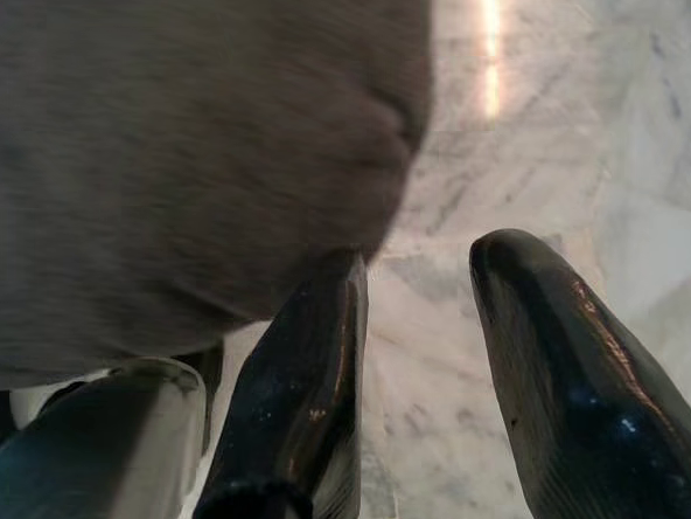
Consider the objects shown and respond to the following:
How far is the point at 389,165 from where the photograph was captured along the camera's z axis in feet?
0.345

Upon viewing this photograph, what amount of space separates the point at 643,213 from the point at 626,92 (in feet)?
0.666

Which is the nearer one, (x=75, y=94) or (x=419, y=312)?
(x=75, y=94)

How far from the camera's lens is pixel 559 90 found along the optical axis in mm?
746

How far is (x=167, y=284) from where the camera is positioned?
9.4cm

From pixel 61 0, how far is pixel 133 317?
0.058 meters

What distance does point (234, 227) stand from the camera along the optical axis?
9.2 cm

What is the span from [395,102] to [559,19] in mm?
822

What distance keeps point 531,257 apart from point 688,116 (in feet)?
3.098

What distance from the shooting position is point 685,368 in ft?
2.520

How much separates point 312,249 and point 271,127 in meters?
0.026

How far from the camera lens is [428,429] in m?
0.670

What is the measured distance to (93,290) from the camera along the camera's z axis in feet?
0.303

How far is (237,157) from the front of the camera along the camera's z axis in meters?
0.089

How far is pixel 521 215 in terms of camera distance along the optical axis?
0.709 meters

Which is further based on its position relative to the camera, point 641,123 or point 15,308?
point 641,123

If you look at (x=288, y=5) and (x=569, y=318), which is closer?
(x=569, y=318)

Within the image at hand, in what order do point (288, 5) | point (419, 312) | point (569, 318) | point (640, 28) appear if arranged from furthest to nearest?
point (640, 28), point (419, 312), point (288, 5), point (569, 318)

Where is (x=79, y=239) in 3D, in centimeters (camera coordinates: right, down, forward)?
(-5.0, -0.4, 8.8)

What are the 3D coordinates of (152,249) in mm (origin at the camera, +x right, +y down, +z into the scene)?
(-37, -2, 89)

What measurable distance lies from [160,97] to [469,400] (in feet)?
2.221

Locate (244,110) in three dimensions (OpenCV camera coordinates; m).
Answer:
(-0.019, -0.028, 0.087)

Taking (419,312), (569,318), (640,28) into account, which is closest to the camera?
(569,318)
